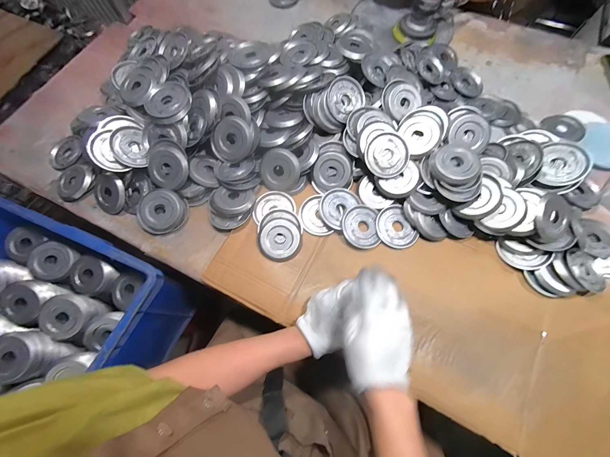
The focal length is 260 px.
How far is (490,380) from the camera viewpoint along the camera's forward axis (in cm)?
44.0

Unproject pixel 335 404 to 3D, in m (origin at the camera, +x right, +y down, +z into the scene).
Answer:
(0.060, 0.343, 0.507)

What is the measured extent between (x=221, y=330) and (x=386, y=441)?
417mm

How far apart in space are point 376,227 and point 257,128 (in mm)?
318

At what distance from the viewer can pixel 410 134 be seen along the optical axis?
52.4 centimetres

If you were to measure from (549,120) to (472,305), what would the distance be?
20.70 inches

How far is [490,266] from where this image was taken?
49.7 cm

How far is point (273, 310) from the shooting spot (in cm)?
48.4

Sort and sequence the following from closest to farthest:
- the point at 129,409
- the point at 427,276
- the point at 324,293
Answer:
the point at 129,409
the point at 324,293
the point at 427,276

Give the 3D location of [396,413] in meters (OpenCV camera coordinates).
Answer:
(0.108, 0.218, 0.307)

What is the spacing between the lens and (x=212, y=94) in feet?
1.747

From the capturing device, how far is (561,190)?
0.482 m

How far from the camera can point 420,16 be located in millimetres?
681

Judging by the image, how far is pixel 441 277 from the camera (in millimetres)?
491

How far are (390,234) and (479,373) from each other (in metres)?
0.276

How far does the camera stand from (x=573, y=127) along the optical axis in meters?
0.614

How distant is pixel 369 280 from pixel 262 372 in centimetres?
20.9

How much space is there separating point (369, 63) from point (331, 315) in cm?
53.6

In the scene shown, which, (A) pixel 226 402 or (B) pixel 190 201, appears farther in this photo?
(B) pixel 190 201

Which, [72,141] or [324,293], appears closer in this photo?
[324,293]

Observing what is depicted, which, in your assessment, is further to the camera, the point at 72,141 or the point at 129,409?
the point at 72,141

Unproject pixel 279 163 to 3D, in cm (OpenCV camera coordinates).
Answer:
(-5.2, -13.4, 53.2)

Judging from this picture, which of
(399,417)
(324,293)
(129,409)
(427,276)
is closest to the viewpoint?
(129,409)
